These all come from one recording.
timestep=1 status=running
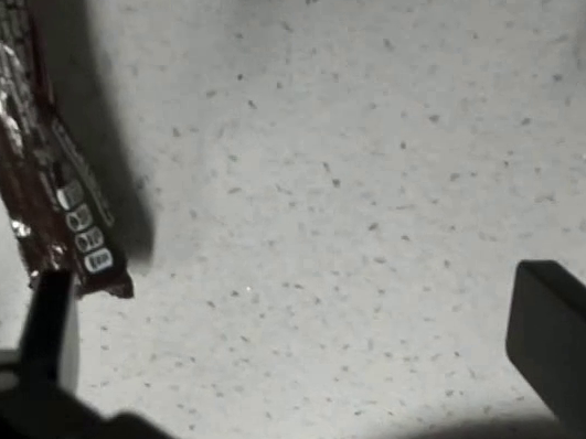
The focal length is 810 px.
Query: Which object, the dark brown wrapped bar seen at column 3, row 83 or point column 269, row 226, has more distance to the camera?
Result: point column 269, row 226
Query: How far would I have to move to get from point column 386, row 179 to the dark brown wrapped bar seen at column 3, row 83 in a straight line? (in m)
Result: about 0.117 m
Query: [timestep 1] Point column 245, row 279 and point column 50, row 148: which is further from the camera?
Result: point column 245, row 279
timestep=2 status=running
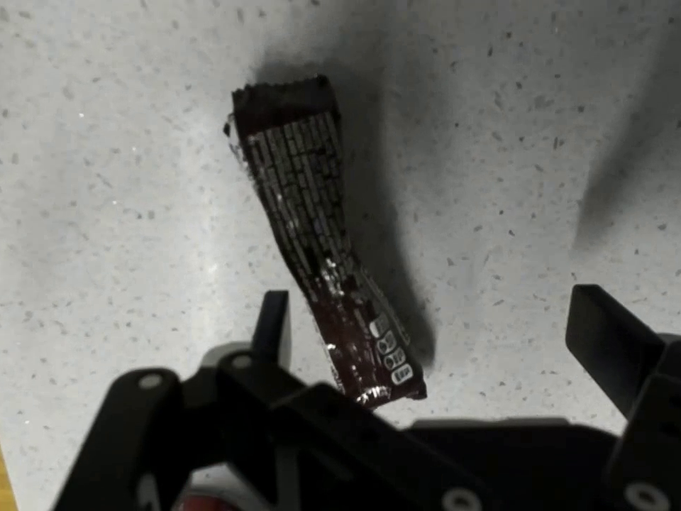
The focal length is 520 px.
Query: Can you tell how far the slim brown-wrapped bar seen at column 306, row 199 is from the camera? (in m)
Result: about 0.149 m
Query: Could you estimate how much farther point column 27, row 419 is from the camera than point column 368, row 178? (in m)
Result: about 0.050 m
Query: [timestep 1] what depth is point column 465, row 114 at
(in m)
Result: about 0.242 m
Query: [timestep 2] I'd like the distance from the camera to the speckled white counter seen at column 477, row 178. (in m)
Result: about 0.176 m
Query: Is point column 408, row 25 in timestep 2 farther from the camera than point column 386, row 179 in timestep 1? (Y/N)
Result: N
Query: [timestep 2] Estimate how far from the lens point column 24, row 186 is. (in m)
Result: about 0.179 m
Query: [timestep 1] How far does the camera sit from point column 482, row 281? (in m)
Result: about 0.274 m
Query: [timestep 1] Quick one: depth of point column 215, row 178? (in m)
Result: about 0.245 m
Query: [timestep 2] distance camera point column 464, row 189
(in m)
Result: about 0.178 m
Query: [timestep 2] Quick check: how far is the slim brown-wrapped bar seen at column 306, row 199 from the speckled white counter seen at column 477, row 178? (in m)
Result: about 0.063 m
